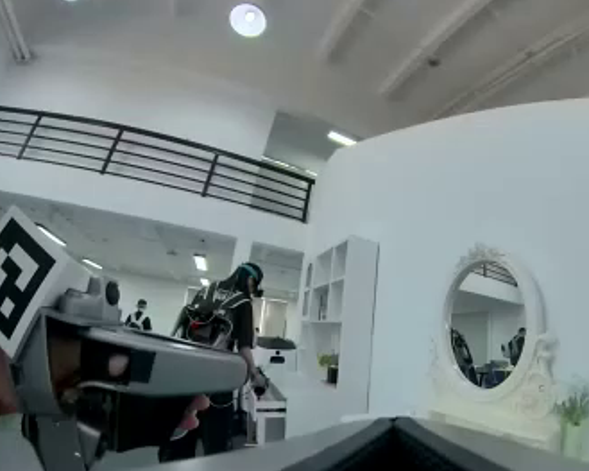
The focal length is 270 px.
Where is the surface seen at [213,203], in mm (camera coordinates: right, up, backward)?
(-1130, 455, -3998)

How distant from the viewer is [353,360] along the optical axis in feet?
5.572

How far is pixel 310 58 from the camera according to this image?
4.736 metres

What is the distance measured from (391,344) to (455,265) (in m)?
0.685

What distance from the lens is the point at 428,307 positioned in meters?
1.265

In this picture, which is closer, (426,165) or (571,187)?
(571,187)

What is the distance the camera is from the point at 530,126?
93.2 centimetres

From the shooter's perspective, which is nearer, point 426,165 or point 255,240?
point 426,165

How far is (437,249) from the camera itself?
1.322 metres

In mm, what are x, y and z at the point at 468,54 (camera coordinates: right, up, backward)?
(2646, 3268, -3648)

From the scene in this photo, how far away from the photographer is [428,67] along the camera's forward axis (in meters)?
4.118

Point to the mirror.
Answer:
(493, 330)

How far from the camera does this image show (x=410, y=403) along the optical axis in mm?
1181

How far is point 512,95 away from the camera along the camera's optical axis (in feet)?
12.020

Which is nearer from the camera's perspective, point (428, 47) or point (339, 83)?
point (428, 47)

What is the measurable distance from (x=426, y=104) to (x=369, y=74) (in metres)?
1.259

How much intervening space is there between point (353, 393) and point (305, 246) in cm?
250.6

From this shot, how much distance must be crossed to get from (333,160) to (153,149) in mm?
2664
